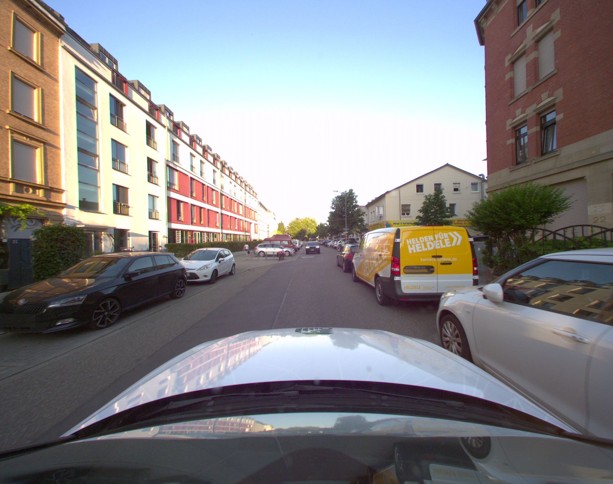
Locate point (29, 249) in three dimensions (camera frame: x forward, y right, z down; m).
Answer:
(8.68, -10.65, 0.33)

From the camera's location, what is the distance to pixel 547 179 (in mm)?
10939

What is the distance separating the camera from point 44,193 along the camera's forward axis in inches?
531

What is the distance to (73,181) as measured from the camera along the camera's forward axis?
1512cm

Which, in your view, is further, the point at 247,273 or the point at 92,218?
the point at 92,218

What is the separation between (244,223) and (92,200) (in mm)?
36445

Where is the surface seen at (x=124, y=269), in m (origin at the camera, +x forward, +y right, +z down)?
(5.45, -4.43, 0.68)

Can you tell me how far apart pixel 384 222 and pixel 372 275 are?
28.7 meters

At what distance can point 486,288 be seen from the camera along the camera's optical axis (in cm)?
221

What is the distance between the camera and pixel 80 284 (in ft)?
15.1

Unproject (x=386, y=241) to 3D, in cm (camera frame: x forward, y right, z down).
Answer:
(525, 174, 2)

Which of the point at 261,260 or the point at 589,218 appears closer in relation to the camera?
the point at 589,218

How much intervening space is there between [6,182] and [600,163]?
27126mm

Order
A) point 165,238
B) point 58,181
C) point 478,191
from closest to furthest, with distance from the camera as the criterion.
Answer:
1. point 58,181
2. point 165,238
3. point 478,191

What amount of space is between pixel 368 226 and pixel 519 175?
97.2 ft

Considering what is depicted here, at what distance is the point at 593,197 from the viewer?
919 cm

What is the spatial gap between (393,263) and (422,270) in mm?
586

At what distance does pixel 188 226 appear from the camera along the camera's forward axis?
1151 inches

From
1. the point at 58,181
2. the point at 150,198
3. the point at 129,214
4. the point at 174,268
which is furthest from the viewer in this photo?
the point at 150,198

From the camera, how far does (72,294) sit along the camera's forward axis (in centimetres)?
423

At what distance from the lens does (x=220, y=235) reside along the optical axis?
1558 inches

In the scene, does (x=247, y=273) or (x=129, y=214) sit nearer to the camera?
(x=247, y=273)

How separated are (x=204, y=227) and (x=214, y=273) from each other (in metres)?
26.9
